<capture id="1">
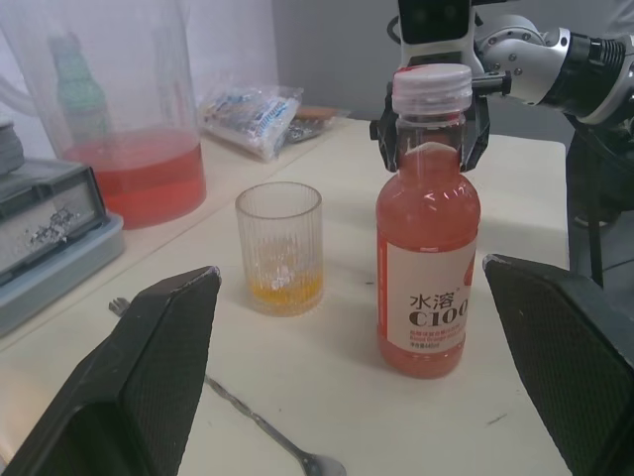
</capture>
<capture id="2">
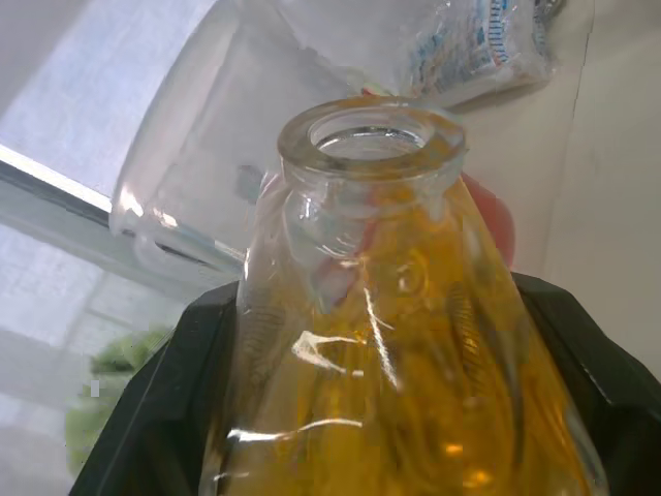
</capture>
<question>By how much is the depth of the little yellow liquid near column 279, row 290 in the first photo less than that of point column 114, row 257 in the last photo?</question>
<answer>11.2 inches.</answer>
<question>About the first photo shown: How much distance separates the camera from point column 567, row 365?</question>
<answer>2.7 inches.</answer>
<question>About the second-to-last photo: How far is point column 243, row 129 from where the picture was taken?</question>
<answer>25.2 inches.</answer>
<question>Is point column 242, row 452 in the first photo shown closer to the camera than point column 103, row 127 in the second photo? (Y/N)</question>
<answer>Y.</answer>
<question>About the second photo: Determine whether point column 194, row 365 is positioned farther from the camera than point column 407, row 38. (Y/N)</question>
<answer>N.</answer>
